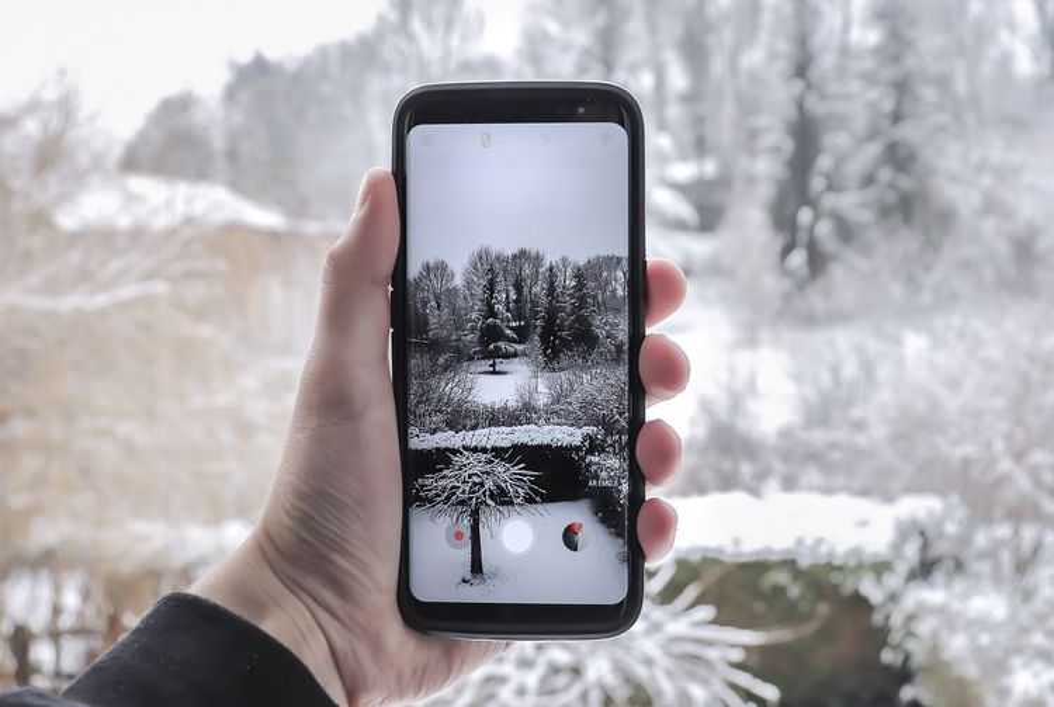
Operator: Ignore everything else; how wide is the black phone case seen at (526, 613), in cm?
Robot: 6.6 cm.
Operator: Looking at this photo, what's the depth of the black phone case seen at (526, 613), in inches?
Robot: 16.0 in.
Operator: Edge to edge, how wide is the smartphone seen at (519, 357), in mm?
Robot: 67 mm.
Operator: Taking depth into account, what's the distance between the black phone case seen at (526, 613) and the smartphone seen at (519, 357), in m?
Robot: 0.070 m.
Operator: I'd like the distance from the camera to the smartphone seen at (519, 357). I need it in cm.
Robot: 40.7 cm.
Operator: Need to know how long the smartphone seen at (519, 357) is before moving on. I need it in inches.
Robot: 6.0 in.
